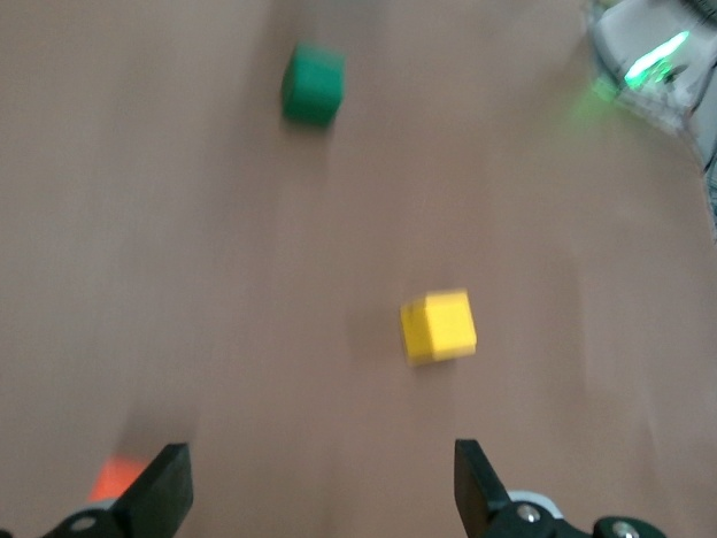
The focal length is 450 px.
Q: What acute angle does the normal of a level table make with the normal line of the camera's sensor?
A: 30°.
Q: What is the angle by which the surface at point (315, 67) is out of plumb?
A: 89°.
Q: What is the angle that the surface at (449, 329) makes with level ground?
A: 2°.
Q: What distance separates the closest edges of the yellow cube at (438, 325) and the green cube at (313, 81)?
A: 19.8 cm.
